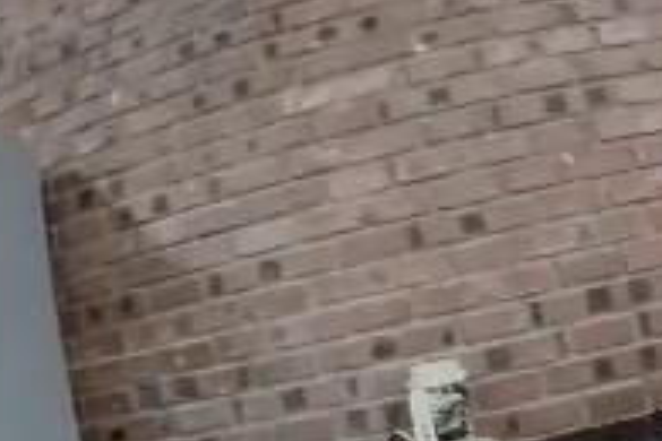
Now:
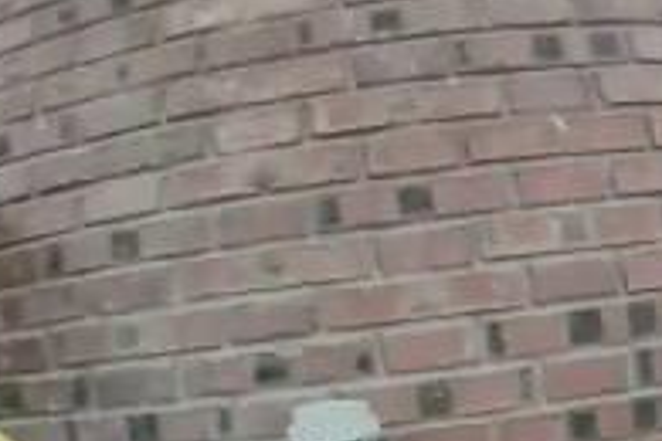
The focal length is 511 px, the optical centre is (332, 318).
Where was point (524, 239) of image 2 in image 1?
[550, 243]
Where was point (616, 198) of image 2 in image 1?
[613, 207]
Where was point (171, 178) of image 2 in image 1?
[299, 220]
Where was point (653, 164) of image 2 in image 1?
[638, 180]
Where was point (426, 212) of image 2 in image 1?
[480, 230]
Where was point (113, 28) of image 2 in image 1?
[238, 111]
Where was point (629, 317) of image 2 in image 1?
[630, 290]
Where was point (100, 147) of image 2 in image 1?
[242, 201]
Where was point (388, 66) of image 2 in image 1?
[445, 129]
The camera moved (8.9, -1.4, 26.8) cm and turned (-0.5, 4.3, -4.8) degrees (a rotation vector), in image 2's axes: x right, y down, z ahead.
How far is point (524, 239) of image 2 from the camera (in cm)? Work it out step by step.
Match in image 1: (550, 243)
Lens distortion: too large to triangulate
Depth by eye ≈ 56.6 cm
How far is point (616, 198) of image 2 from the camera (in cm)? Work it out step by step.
Match in image 1: (613, 207)
Lens distortion: too large to triangulate
Depth by eye ≈ 55.8 cm
